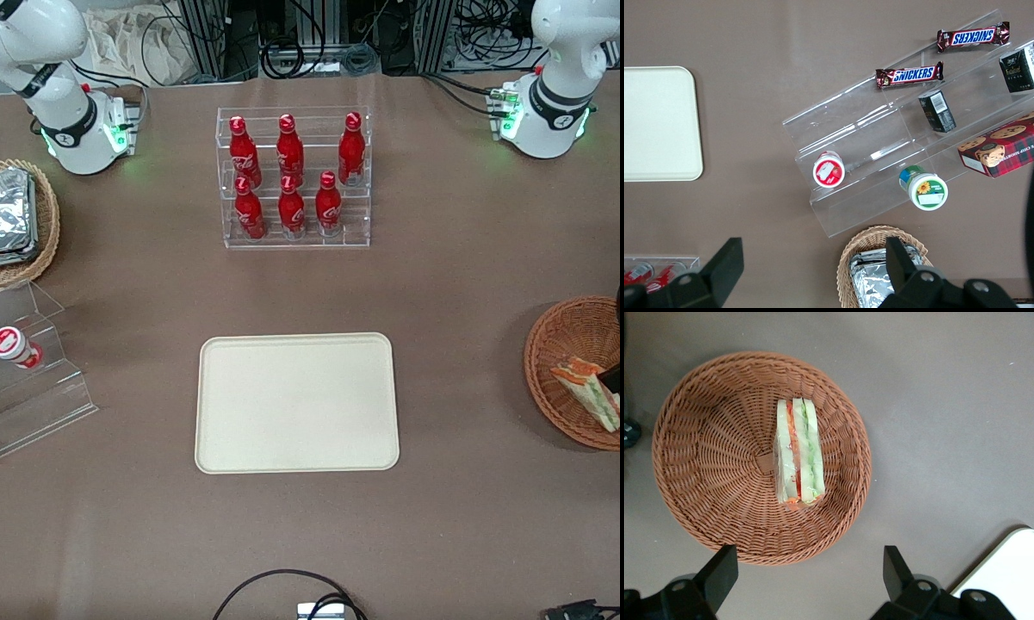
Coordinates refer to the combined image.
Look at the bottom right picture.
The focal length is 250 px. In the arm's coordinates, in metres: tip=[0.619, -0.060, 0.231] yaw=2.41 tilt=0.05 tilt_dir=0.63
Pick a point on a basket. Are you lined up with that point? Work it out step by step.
Basket: at (701, 466)
Spot straight below the gripper: (819, 498)
Error right in the picture ≈ -0.186 m
Error up in the picture ≈ 0.012 m
Picture right, in the arm's axes = (cos(yaw), sin(yaw)) = (cos(2.41), sin(2.41)) = (-0.744, 0.668)
Picture up, in the arm's axes = (-sin(yaw), cos(yaw)) = (-0.668, -0.744)
Move = error right × picture right + error up × picture up = -0.186 × (-0.744, 0.668) + 0.012 × (-0.668, -0.744) = (0.130, -0.133) m
Goal = tip + move = (0.619, -0.060) + (0.130, -0.133) = (0.749, -0.193) m
Distance to move = √(0.130² + (-0.133)²) = 0.186 m
Lined up (within 0.02 m)? 0.186 ≥ 0.02, so no
